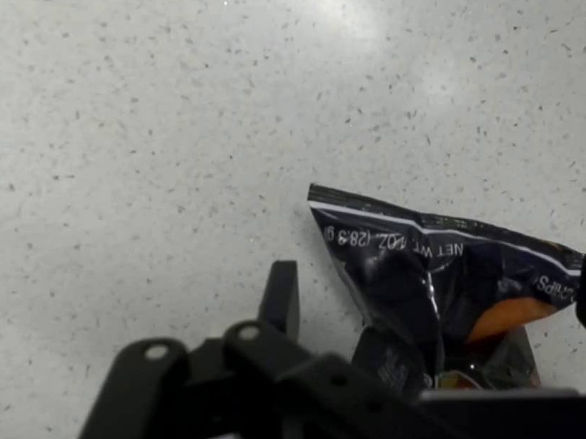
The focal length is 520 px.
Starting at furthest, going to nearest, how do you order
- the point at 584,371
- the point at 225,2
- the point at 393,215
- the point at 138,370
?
the point at 584,371 > the point at 225,2 > the point at 393,215 > the point at 138,370

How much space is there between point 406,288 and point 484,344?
43 mm

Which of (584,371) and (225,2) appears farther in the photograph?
(584,371)

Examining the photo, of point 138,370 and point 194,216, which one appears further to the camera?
point 194,216

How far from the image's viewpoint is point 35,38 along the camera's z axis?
243 millimetres

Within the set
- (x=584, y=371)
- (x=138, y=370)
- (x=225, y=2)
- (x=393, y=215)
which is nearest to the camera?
(x=138, y=370)

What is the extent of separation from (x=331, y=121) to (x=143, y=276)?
116 mm

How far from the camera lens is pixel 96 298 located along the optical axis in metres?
0.256

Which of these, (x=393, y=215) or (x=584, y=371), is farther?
(x=584, y=371)

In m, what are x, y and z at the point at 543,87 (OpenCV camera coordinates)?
(0.122, -0.064, 0.244)

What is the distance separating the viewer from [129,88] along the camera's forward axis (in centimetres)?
24.5

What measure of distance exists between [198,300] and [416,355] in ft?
0.375

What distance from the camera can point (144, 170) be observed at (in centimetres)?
24.9

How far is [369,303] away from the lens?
0.641 feet

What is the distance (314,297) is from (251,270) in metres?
0.033

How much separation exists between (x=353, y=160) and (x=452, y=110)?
54 mm

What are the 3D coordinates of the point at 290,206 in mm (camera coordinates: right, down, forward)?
(-1, -6, 251)

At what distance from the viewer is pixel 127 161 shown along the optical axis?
24.9 centimetres

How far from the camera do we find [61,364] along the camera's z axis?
0.260m

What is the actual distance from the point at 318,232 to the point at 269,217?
0.081ft

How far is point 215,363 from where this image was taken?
4.51 inches

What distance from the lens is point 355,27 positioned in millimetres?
242

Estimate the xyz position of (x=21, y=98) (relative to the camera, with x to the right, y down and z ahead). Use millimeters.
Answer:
(-121, -54, 246)
